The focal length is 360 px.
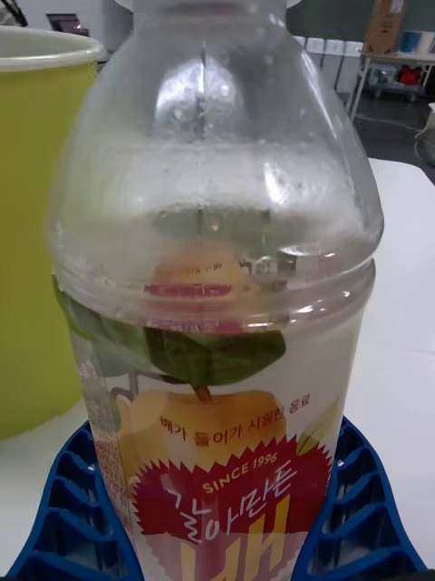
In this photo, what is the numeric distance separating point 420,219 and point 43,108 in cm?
57.8

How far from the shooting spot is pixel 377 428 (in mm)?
271

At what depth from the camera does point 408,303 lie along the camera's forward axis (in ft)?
1.292

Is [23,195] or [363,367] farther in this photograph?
[363,367]

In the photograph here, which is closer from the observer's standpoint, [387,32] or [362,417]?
[362,417]

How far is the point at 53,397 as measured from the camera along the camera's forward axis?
0.821ft

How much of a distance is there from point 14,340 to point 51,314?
2.4 cm

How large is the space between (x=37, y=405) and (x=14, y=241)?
0.132 metres

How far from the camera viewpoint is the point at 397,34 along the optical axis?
141.77 inches

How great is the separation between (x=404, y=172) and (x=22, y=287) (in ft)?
2.562

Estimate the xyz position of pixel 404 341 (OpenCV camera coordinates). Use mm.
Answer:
(187, 48, 346)

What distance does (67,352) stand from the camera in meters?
0.238

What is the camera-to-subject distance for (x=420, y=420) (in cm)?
27.8

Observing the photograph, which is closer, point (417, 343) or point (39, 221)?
point (39, 221)

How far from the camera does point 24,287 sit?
0.601 feet

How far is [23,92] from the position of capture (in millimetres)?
132

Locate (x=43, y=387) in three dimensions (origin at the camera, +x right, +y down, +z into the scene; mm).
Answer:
(-114, 63, 237)
